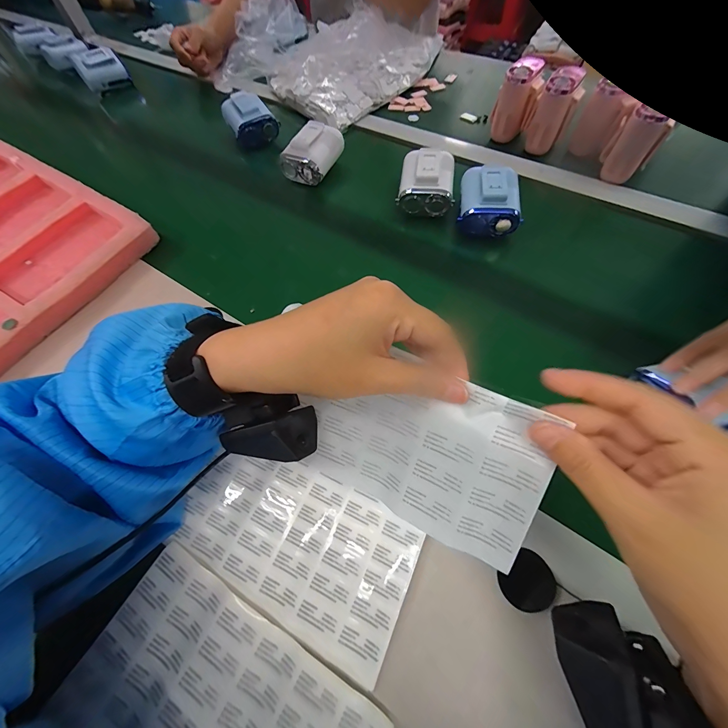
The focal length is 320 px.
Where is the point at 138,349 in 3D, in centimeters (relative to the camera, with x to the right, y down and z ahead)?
(-13.6, -0.9, 19.2)

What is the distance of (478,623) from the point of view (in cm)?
21.8

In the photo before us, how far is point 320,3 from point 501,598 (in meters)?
1.333

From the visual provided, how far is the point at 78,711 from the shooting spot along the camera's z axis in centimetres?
20.2

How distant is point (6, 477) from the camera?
158mm

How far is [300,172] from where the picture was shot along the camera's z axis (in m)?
0.462

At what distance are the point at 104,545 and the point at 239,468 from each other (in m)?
0.095

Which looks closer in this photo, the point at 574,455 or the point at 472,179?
the point at 574,455

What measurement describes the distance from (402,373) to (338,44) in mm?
744

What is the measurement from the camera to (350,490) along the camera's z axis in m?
0.258

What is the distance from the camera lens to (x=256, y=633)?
8.41 inches

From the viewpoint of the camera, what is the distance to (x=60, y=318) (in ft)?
1.203

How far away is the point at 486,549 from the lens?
0.170 m

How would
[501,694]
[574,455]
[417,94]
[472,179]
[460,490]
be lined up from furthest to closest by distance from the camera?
[417,94]
[472,179]
[501,694]
[460,490]
[574,455]

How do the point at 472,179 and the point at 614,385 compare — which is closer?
the point at 614,385

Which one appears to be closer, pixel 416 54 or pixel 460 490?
pixel 460 490

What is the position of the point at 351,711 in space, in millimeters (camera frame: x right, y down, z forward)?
(-8, 212, 194)

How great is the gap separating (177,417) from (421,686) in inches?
9.03

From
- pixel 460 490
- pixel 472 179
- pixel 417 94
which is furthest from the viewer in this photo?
pixel 417 94

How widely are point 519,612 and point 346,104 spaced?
28.31 inches

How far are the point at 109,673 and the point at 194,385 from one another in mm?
213

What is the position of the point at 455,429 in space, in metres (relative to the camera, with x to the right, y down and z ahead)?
(0.050, 0.036, 0.174)

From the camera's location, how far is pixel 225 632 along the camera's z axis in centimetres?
21.5
